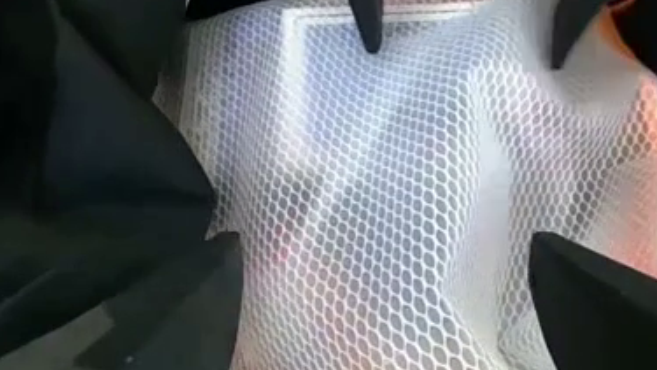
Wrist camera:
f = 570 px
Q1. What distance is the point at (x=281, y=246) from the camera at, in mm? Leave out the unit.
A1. 188

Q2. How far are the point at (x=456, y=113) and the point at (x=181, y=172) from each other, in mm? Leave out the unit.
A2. 88

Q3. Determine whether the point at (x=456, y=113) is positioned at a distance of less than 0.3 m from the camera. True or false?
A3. true

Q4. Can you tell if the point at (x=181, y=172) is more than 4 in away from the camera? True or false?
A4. true

